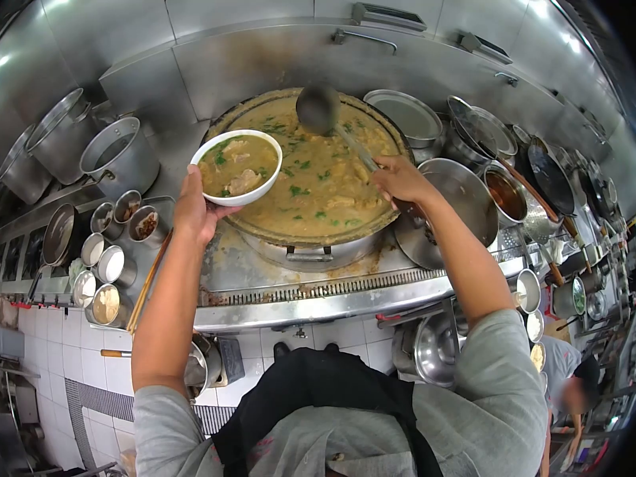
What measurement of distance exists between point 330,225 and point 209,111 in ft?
2.619

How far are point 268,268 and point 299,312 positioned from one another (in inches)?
7.00

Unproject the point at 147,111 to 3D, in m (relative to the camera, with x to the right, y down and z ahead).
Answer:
(-0.734, -0.574, 0.776)

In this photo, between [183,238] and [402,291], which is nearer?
[183,238]

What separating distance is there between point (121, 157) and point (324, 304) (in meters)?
0.760

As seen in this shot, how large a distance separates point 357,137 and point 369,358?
1.130 m

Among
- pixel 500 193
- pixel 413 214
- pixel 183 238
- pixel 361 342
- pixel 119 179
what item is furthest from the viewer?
pixel 361 342

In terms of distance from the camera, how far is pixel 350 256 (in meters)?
0.719

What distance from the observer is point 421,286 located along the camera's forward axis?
25.17 inches

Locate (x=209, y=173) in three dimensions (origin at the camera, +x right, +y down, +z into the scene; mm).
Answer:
(-193, -118, 398)

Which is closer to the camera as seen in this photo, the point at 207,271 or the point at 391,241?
the point at 207,271

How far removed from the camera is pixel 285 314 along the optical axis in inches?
23.49

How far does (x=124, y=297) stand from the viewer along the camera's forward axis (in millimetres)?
520

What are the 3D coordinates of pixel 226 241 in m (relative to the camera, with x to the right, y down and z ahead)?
(-0.284, 0.008, 0.727)

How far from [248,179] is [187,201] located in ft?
0.354

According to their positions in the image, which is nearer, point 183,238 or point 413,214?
point 183,238

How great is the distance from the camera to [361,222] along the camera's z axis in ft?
1.695

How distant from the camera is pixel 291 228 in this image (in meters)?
0.503

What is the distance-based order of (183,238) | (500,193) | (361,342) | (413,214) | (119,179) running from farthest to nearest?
(361,342)
(500,193)
(119,179)
(413,214)
(183,238)

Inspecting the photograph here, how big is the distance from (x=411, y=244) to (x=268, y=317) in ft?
1.608

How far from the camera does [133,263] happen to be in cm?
57.7

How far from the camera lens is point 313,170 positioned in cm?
57.3

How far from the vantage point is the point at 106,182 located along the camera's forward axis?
1.852 feet
